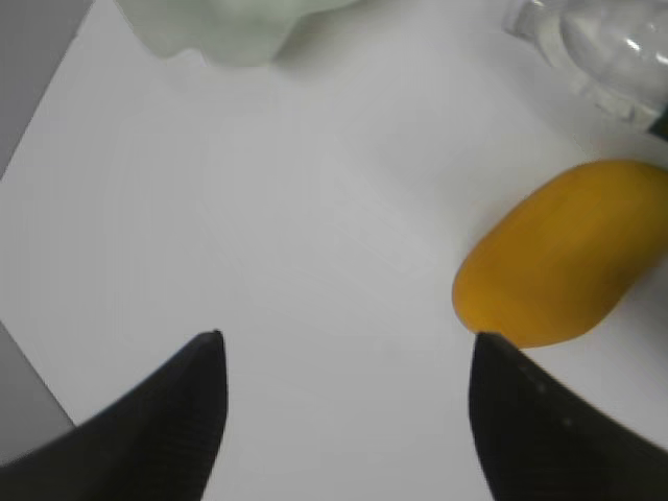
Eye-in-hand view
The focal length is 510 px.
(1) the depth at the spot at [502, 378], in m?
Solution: Approximately 0.098 m.
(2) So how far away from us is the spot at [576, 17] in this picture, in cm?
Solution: 27.0 cm.
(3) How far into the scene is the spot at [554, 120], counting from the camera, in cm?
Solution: The depth is 28.3 cm.
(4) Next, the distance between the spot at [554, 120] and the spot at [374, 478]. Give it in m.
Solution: Looks like 0.254 m.
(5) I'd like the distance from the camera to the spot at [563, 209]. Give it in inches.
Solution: It's about 9.7 in away.
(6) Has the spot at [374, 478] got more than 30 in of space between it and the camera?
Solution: No
